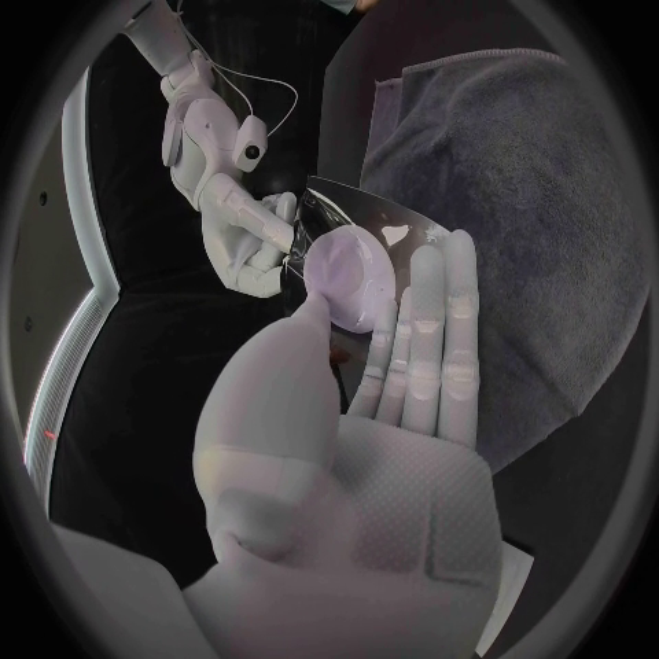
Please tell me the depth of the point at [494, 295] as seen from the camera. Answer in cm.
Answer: about 9.1 cm
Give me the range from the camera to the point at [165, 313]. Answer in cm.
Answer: about 97.3 cm
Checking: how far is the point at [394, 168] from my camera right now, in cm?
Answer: about 17.2 cm
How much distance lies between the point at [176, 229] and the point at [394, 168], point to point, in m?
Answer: about 1.532 m
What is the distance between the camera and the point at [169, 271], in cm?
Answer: about 113.9 cm
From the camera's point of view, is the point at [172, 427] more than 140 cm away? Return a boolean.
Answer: false
